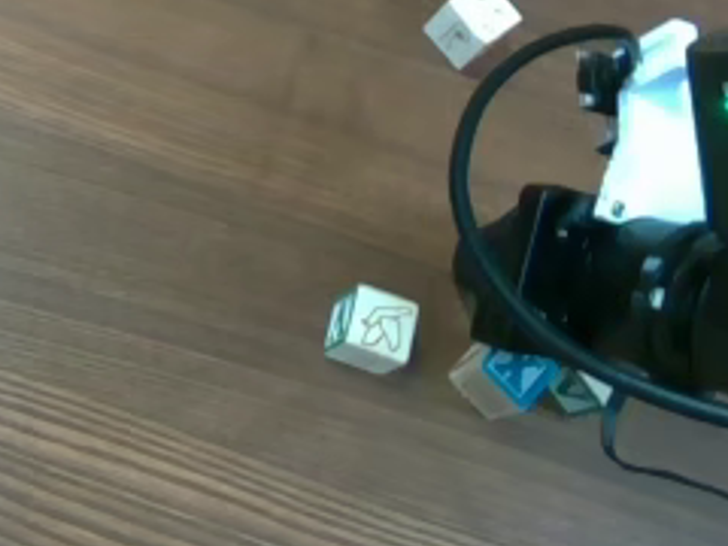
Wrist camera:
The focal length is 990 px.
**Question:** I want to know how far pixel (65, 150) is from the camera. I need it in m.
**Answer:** 0.449 m

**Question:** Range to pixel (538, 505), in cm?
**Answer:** 49.2 cm

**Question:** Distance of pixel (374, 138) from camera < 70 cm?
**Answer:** Yes

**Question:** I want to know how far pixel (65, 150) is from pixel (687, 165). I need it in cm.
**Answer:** 26.0 cm

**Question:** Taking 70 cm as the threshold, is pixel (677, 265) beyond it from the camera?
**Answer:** No

